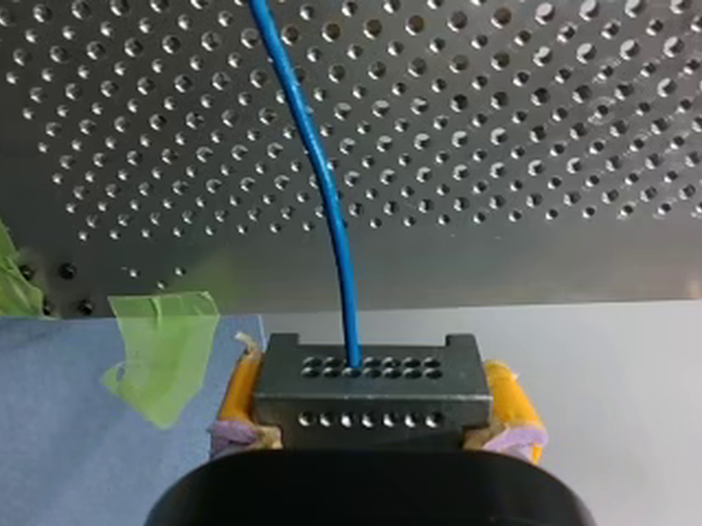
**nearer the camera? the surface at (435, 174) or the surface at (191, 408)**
The surface at (435, 174)

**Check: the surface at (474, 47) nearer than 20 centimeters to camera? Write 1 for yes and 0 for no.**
0

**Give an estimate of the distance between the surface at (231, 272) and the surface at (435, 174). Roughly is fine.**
~15 centimeters

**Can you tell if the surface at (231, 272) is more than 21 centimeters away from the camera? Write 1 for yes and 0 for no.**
1

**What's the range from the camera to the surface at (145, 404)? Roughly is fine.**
~41 centimeters

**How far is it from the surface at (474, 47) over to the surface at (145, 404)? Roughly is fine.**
~28 centimeters

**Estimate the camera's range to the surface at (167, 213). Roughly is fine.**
~40 centimeters

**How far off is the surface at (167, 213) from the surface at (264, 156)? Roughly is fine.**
~7 centimeters

